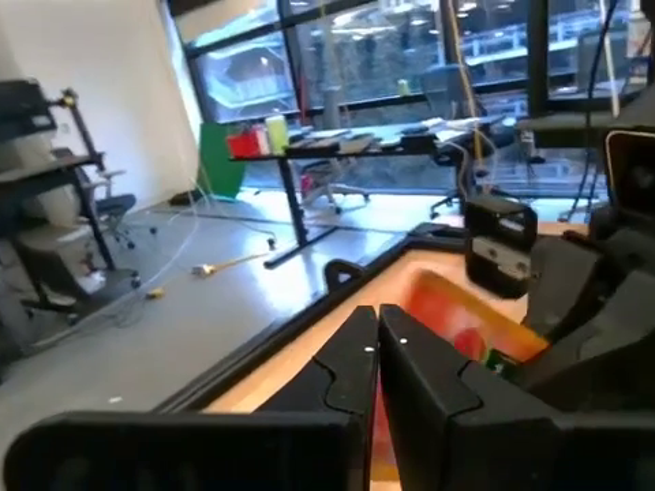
Tell me how far into the scene the surface at (311, 214) sits, measured from the camera. Use m.
4.09 m

i need the depth for the surface at (419, 75)
Use m.
3.46 m

Give me the depth of the surface at (11, 405). Use m.
2.16 m

Does the surface at (382, 37) or the surface at (298, 68) sit farther from the camera?
The surface at (298, 68)

How far away from the viewer does the surface at (130, 251) sit (m)?
4.01 m

